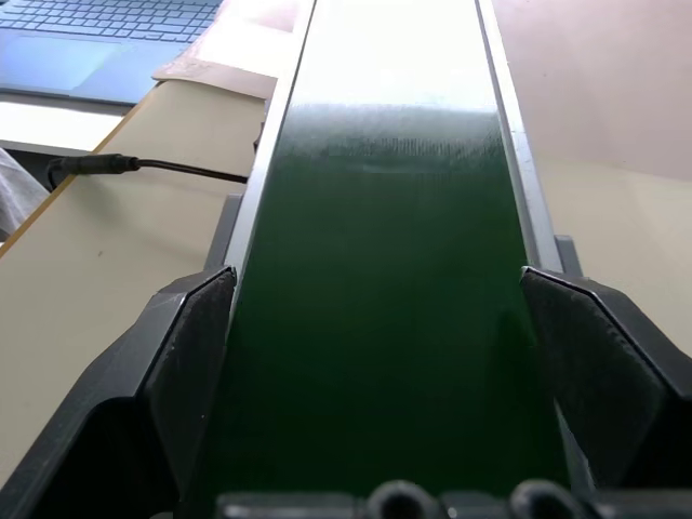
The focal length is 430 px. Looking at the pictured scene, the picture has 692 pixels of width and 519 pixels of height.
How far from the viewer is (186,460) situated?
0.068 metres

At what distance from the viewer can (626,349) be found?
66 millimetres

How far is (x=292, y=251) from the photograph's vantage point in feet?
0.389

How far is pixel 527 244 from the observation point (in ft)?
0.390

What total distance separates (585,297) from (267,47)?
0.925 ft

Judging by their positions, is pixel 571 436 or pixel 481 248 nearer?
pixel 571 436

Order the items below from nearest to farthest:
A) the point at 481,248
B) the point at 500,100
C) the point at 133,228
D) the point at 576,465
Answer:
the point at 576,465 < the point at 481,248 < the point at 500,100 < the point at 133,228

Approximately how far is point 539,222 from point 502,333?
3.9 cm

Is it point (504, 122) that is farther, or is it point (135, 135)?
point (135, 135)

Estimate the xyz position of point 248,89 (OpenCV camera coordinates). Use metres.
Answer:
(-0.061, -0.107, 0.263)

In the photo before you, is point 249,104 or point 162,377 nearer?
point 162,377

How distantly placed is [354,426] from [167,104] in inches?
9.27

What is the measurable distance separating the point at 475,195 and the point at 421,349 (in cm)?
5.4

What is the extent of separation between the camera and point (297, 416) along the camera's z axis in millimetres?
94

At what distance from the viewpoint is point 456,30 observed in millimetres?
184

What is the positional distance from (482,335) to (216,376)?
0.207 feet

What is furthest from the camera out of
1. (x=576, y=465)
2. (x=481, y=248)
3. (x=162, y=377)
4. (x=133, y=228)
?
(x=133, y=228)

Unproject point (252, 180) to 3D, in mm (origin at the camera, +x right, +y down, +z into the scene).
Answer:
(-28, -24, 129)

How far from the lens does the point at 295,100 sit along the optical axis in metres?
0.154

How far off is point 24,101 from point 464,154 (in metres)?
0.438

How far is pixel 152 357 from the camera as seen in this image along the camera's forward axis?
0.206 ft

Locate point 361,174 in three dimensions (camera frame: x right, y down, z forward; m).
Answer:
(0.005, -0.027, 0.135)

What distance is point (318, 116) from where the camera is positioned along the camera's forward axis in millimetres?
150
